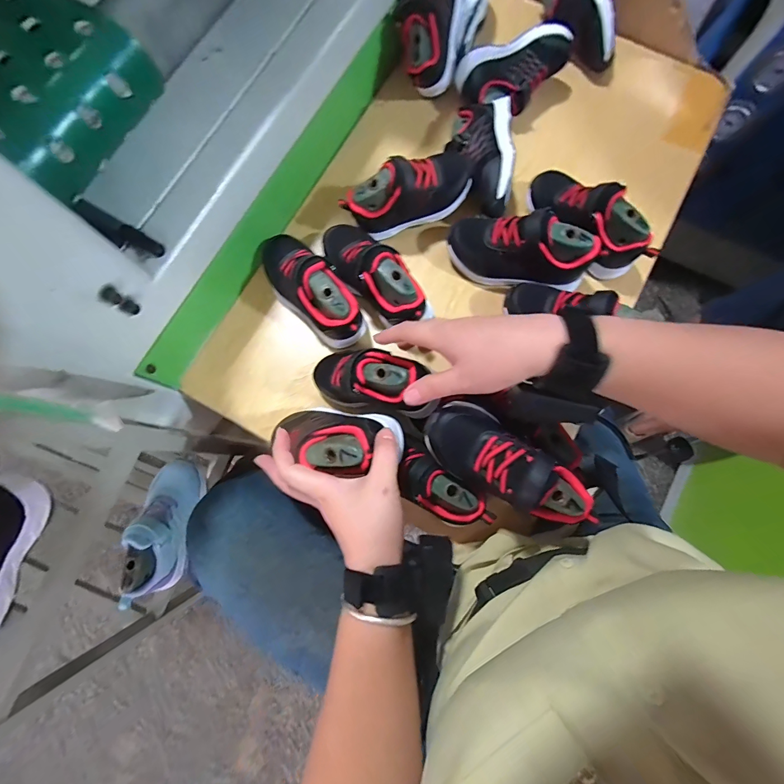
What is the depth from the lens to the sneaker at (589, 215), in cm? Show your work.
Edges: (542, 172), (629, 270)
Physical size parallel to the image plane ≈ 17.0 cm
Size in pixels = √((629 − 542)² + (270 − 172)²) = 131 px
Focal length ≈ 370 px
Depth = focal length × physical size / size in pixels = 370 × 17.0 / 131 = 48.0 cm
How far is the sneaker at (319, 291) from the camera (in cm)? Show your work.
Edges: (266, 239), (357, 342)
Physical size parallel to the image plane ≈ 16.9 cm
Size in pixels = √((357 − 266)² + (342 − 239)²) = 137 px
Depth = focal length × physical size / size in pixels = 370 × 16.9 / 137 = 45.6 cm
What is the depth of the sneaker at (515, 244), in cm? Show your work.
Edges: (447, 244), (601, 250)
Physical size parallel to the image plane ≈ 19.4 cm
Size in pixels = √((601 − 447)² + (250 − 244)²) = 154 px
Depth = focal length × physical size / size in pixels = 370 × 19.4 / 154 = 46.6 cm
